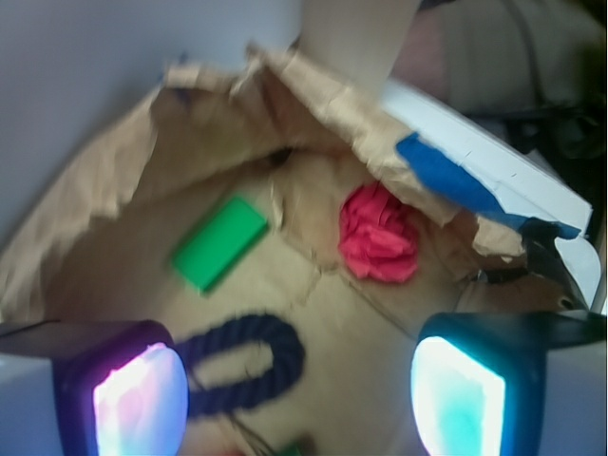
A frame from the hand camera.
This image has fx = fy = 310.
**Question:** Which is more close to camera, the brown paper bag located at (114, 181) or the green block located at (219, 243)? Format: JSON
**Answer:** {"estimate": "brown paper bag"}

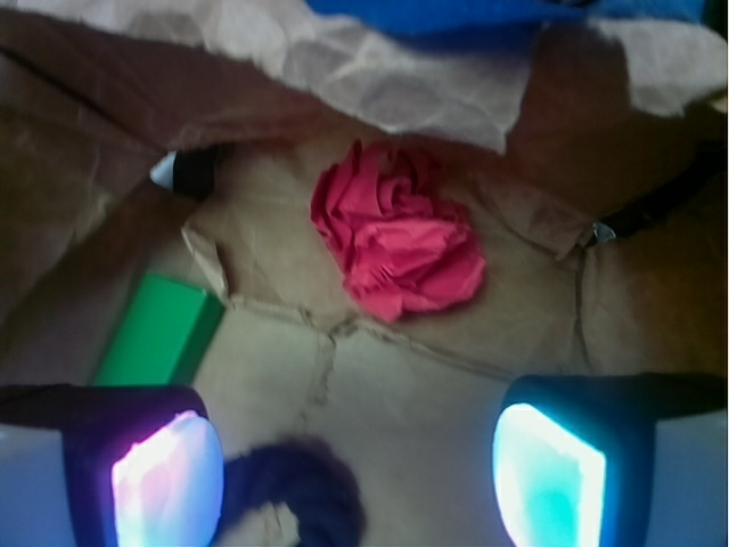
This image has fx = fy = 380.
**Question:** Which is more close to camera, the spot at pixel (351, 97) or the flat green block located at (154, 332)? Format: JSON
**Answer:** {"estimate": "spot at pixel (351, 97)"}

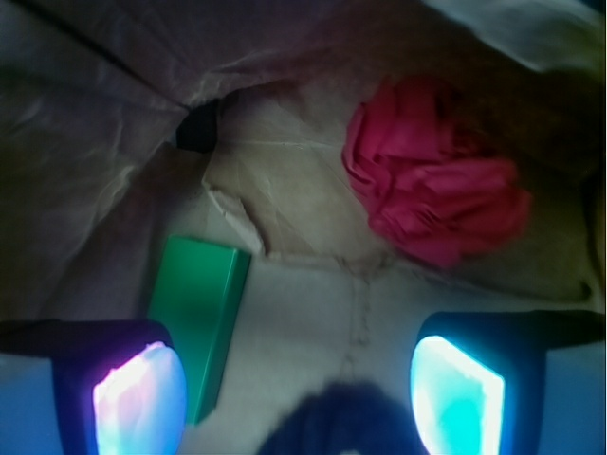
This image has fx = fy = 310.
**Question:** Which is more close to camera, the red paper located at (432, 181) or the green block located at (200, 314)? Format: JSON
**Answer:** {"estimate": "red paper"}

